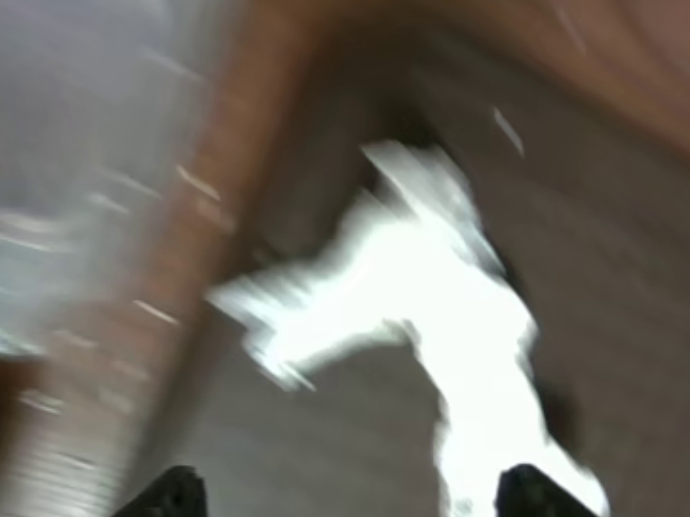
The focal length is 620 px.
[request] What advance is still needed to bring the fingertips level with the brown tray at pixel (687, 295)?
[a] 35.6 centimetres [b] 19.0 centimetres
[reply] b
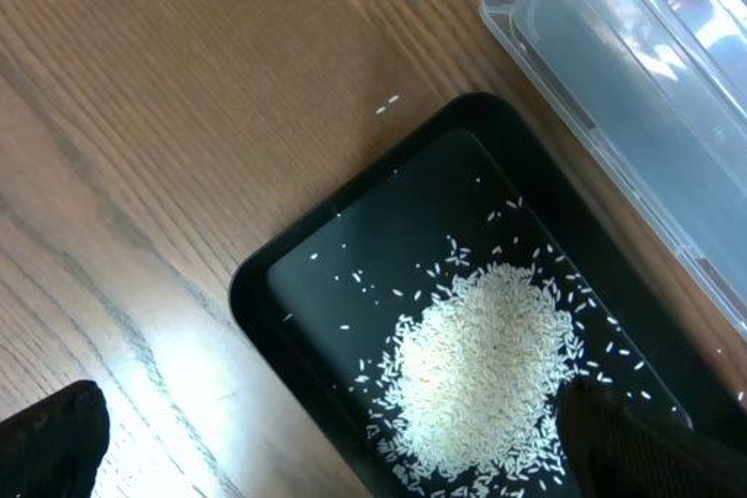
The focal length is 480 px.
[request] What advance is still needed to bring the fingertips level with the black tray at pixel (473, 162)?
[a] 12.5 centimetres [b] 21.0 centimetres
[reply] b
